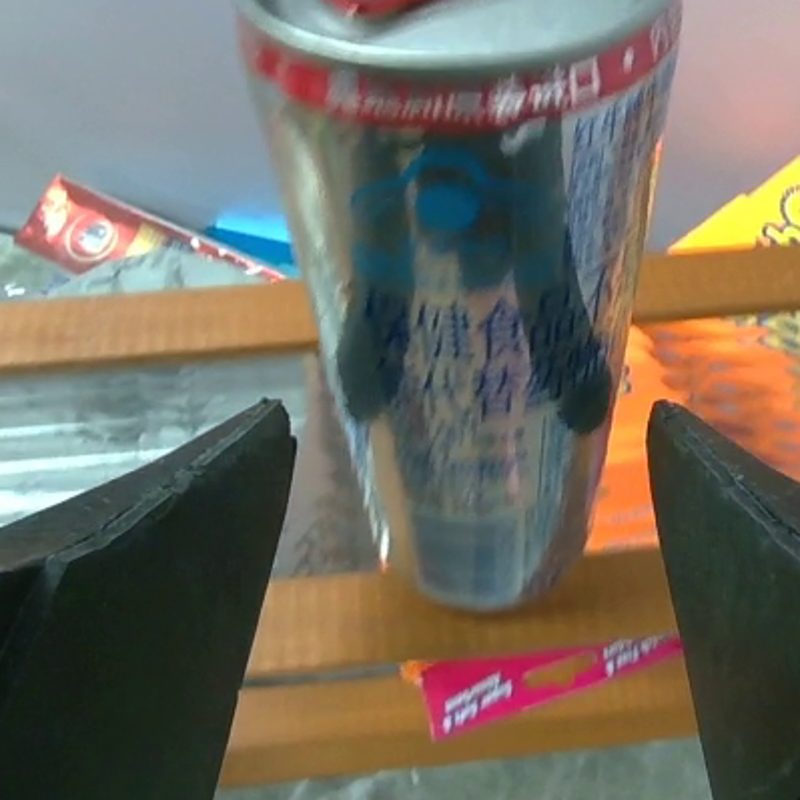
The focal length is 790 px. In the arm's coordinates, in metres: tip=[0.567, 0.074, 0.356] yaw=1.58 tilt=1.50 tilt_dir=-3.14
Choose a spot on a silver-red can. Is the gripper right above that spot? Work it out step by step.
Silver-red can: pixel (460, 27)
Where the gripper would land: (466, 420)
Offset right in the image ~ 0.003 m
Offset up in the image ~ -0.001 m
Image right, in the arm's axes = (cos(yaw), sin(yaw)) = (cos(1.58), sin(1.58)) = (-0.009, 1.000)
Image up, in the arm's axes = (-sin(yaw), cos(yaw)) = (-1.000, -0.009)
Move = offset right * image right + offset up * image up = 0.003 * (-0.009, 1.000) + (-0.001) * (-1.000, -0.009) = (0.001, 0.003) m
New position = tip + move = (0.567, 0.074) + (0.001, 0.003) = (0.568, 0.077) m
Distance to move = sqrt(0.001**2 + 0.003**2) = 0.003 m
Lined up (within 0.02 m)? 0.003 < 0.02, so yes
